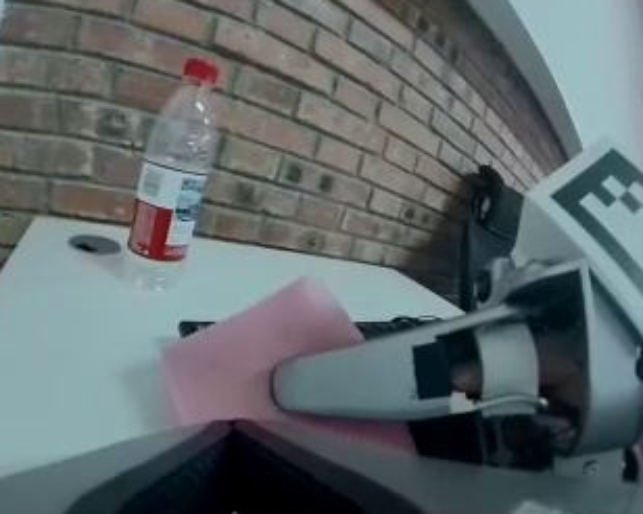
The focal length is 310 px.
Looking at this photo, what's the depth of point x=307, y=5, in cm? 47.9 cm
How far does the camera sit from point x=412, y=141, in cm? 74.4 cm
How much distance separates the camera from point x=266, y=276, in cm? 46.0 cm
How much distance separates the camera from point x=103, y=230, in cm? 37.8 cm
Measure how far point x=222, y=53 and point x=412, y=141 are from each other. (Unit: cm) 47.8 cm
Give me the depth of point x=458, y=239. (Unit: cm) 102.7 cm
